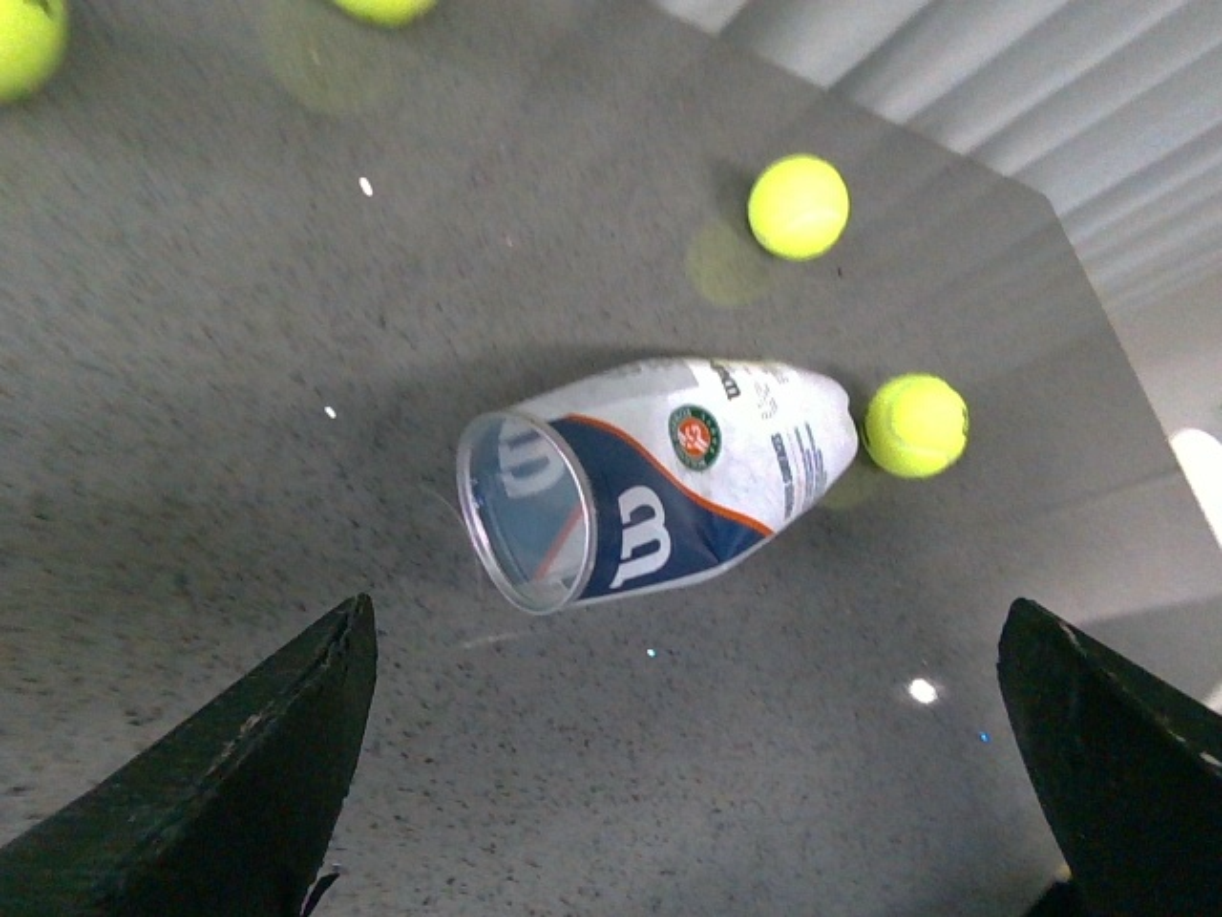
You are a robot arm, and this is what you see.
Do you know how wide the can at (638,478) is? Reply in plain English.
To grasp the can at (638,478), the gripper must open about 9.2 centimeters.
